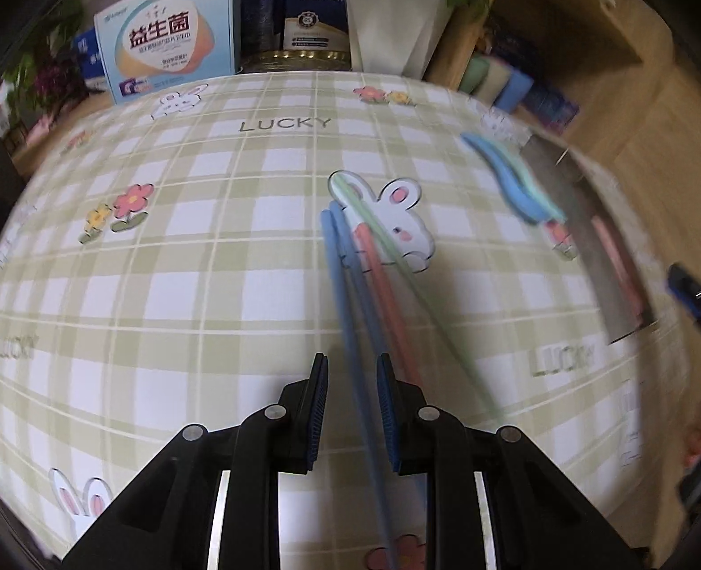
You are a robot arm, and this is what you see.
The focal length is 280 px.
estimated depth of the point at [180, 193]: 18 cm.
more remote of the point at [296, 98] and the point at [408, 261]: The point at [296, 98].
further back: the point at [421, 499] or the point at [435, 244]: The point at [435, 244].
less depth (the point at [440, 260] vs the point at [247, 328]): The point at [247, 328].
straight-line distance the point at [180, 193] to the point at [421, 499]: 26 cm.
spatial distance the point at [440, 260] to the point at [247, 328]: 13 cm.
